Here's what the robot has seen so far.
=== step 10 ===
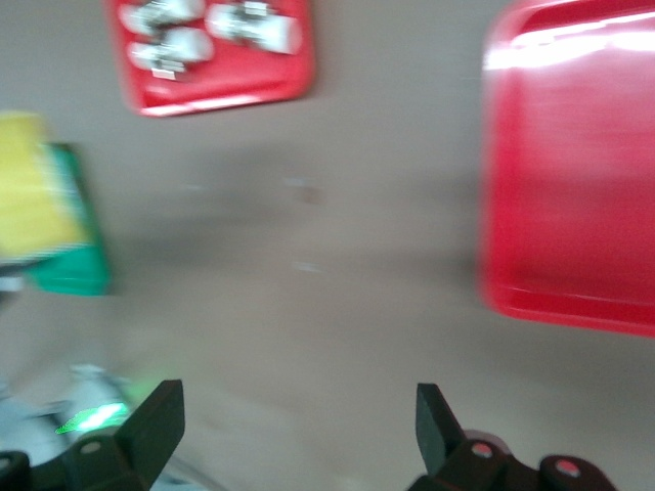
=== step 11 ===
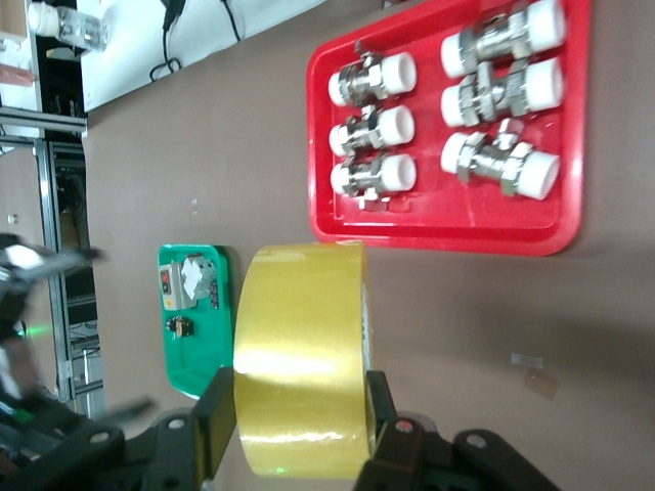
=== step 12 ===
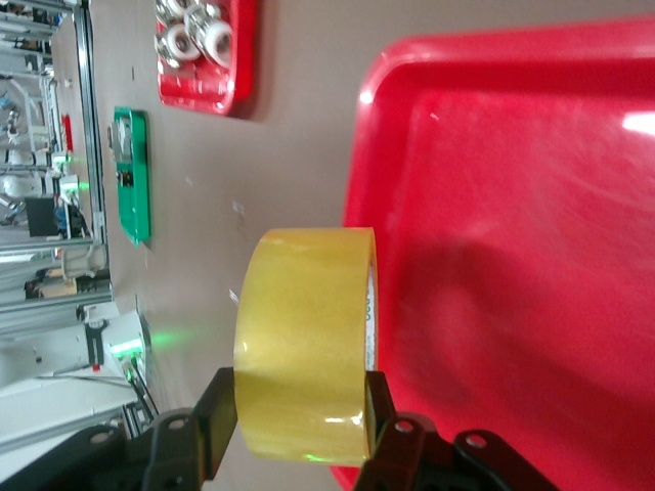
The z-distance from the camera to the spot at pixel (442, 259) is 257 millimeters.
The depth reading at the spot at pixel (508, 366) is 227 millimeters.
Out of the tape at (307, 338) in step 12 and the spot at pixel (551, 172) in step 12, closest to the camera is the tape at (307, 338) in step 12.
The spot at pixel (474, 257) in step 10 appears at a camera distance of 493 millimeters.
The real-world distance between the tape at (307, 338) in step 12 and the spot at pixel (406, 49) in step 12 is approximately 172 millimeters.
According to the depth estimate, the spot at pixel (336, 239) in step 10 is 579 millimeters from the camera.
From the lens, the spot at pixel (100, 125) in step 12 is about 1493 millimeters away.
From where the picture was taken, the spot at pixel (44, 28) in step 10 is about 738 millimeters away.
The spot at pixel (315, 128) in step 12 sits 359 millimeters from the camera.
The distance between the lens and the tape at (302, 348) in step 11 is 144 millimeters.
